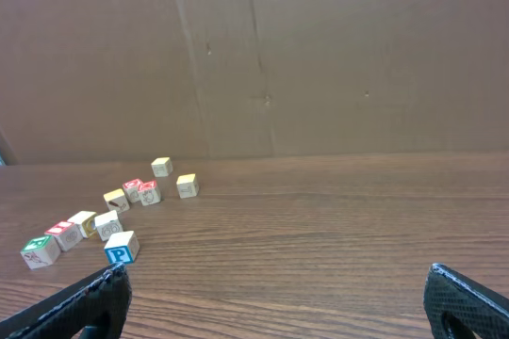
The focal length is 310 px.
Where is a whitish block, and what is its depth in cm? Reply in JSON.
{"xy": [40, 253], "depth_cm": 40.5}
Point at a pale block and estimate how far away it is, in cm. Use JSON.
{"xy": [65, 232], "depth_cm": 43.5}
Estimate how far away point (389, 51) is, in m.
0.518
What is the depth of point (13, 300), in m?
0.362
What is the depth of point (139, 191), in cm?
51.6
